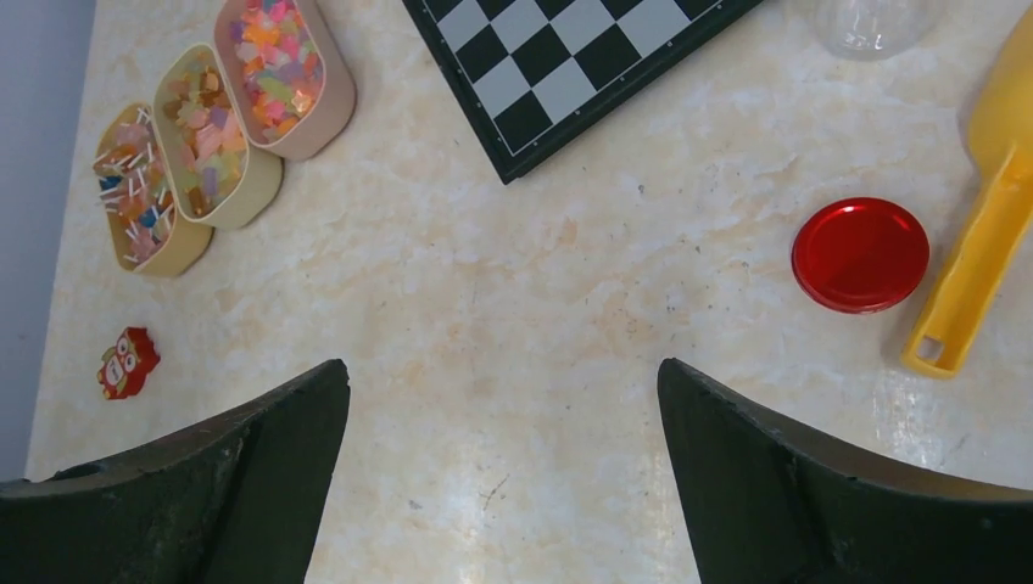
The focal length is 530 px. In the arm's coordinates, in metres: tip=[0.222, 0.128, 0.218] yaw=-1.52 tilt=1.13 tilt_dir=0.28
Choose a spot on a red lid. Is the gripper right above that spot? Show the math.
Red lid: pixel (863, 243)
Going straight down, the gripper lands at: (652, 391)
Error right in the image ≈ 0.121 m
Error up in the image ≈ 0.076 m
Image right, in the arm's axes = (cos(yaw), sin(yaw)) = (cos(-1.52), sin(-1.52)) = (0.051, -0.999)
Image up, in the arm's axes = (-sin(yaw), cos(yaw)) = (0.999, 0.051)
Move = error right × image right + error up × image up = 0.121 × (0.051, -0.999) + 0.076 × (0.999, 0.051) = (0.082, -0.117) m
New position = tip + move = (0.222, 0.128) + (0.082, -0.117) = (0.304, 0.011) m
Length of the move = √(0.082² + (-0.117)²) = 0.143 m
Lined up (within 0.02 m)? 0.143 ≥ 0.02, so no
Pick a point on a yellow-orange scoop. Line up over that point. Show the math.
Yellow-orange scoop: pixel (944, 331)
Going straight down, the gripper lands at: (652, 391)
Error right in the image ≈ 0.152 m
Error up in the image ≈ 0.026 m
Image right, in the arm's axes = (cos(yaw), sin(yaw)) = (cos(-1.52), sin(-1.52)) = (0.051, -0.999)
Image up, in the arm's axes = (-sin(yaw), cos(yaw)) = (0.999, 0.051)
Move = error right × image right + error up × image up = 0.152 × (0.051, -0.999) + 0.026 × (0.999, 0.051) = (0.034, -0.151) m
New position = tip + move = (0.222, 0.128) + (0.034, -0.151) = (0.256, -0.023) m
Length of the move = √(0.034² + (-0.151)²) = 0.155 m
Already lined up (within 0.02 m)? 0.155 ≥ 0.02, so no
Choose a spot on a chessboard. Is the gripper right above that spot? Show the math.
Chessboard: pixel (547, 61)
Going straight down, the gripper lands at: (652, 391)
Error right in the image ≈ -0.053 m
Error up in the image ≈ 0.231 m
Image right, in the arm's axes = (cos(yaw), sin(yaw)) = (cos(-1.52), sin(-1.52)) = (0.051, -0.999)
Image up, in the arm's axes = (-sin(yaw), cos(yaw)) = (0.999, 0.051)
Move = error right × image right + error up × image up = -0.053 × (0.051, -0.999) + 0.231 × (0.999, 0.051) = (0.228, 0.065) m
New position = tip + move = (0.222, 0.128) + (0.228, 0.065) = (0.450, 0.193) m
Length of the move = √(0.228² + 0.065²) = 0.237 m
Lined up (within 0.02 m)? 0.237 ≥ 0.02, so no
